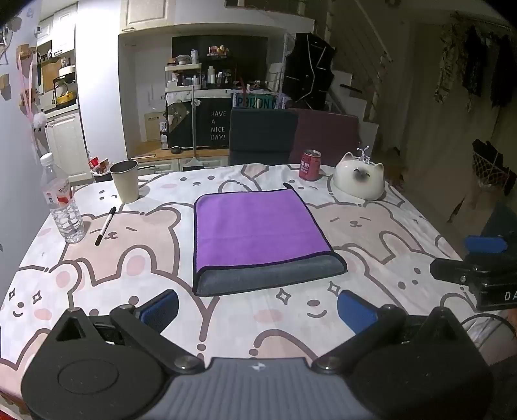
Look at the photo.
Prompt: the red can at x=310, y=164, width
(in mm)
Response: Best guess: 64 millimetres.

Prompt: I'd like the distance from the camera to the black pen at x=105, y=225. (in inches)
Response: The depth is 20.1 inches.

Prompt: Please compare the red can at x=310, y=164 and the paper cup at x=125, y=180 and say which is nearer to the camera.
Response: The paper cup is closer.

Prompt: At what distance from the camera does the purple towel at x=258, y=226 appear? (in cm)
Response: Depth: 55.5 centimetres.

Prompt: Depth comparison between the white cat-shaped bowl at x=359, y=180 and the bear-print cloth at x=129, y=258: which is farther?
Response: The white cat-shaped bowl is further.

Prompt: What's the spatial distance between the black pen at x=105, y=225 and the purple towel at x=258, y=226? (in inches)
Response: roughly 15.0 inches

